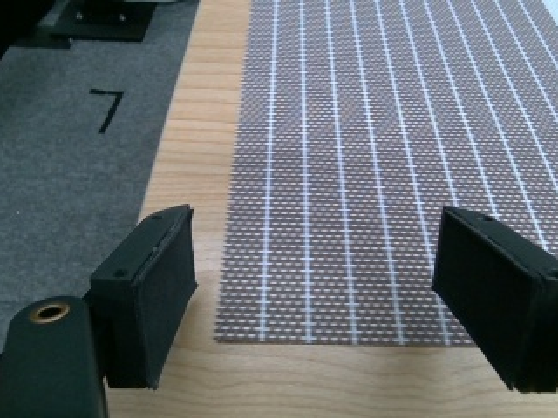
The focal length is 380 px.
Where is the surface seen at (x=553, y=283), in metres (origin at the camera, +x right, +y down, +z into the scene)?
(0.046, 0.012, 0.062)

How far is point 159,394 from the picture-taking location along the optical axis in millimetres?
97

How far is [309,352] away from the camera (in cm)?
10.3

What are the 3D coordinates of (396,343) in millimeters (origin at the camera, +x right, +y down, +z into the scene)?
(33, 37, 104)

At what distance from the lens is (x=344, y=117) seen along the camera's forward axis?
14.9 centimetres

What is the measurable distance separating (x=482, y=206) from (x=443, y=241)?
0.048 meters

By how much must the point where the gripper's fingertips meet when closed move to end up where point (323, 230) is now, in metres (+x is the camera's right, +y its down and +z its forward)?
(0.004, -0.001, 0.009)

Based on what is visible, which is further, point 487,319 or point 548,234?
point 548,234

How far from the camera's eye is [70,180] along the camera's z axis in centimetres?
92.9

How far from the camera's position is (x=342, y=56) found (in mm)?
168

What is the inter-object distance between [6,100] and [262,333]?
128.1 cm

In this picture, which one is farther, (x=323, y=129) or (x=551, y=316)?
(x=323, y=129)

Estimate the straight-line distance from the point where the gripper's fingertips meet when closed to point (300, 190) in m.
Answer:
0.022

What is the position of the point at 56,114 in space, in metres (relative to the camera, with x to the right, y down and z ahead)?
(-0.614, -0.263, 1.045)

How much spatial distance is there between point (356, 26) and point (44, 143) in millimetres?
1039

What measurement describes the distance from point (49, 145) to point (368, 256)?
1085mm

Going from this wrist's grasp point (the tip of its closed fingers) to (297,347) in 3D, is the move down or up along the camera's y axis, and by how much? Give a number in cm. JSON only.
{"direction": "down", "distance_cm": 3.0}

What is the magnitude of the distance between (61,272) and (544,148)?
88.0 cm

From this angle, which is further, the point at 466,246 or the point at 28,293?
the point at 28,293

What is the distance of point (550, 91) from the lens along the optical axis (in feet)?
0.522

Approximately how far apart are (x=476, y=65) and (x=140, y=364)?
0.580 feet

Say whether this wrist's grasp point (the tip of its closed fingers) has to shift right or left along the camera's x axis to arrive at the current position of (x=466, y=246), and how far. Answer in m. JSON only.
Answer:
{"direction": "right", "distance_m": 0.030}

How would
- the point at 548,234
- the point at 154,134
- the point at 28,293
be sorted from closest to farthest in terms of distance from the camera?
the point at 548,234 < the point at 28,293 < the point at 154,134

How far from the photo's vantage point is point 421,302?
11.0 centimetres

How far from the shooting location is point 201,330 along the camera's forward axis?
4.17 inches

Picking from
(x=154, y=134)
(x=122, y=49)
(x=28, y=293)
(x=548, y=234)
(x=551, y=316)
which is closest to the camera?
(x=551, y=316)

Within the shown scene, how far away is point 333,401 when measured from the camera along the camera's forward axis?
97mm
